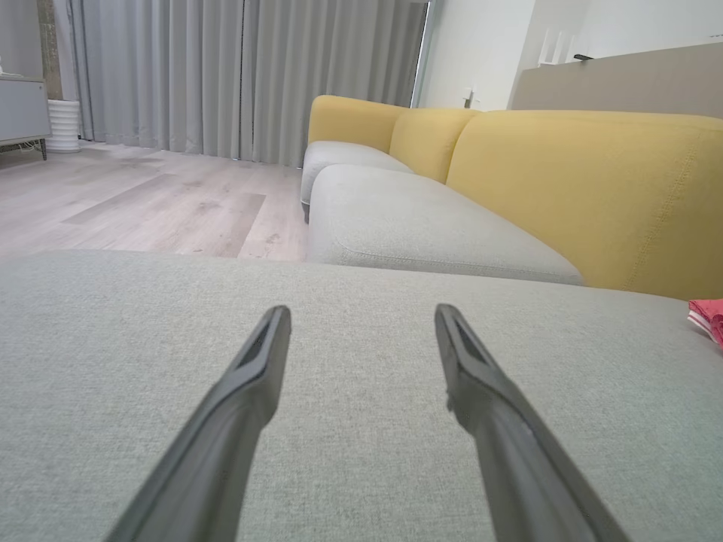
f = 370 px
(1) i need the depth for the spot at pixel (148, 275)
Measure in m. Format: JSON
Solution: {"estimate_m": 0.375}
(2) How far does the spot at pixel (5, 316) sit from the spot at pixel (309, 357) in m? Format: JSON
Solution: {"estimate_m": 0.248}
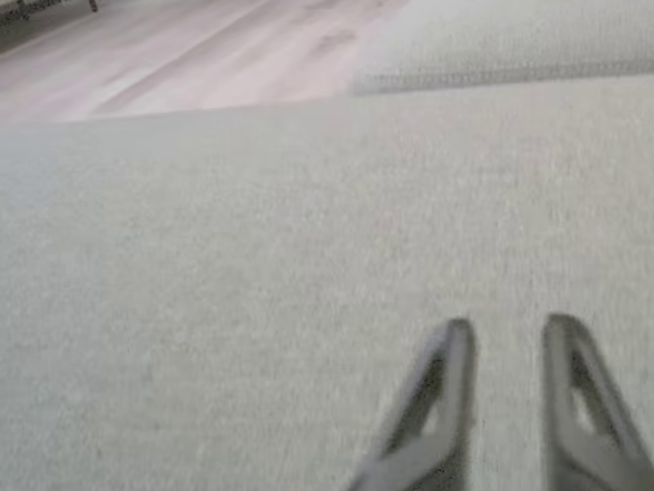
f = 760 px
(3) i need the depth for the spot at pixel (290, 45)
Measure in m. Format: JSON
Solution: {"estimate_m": 2.190}
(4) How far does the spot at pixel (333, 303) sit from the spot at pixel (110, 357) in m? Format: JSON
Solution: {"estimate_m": 0.077}
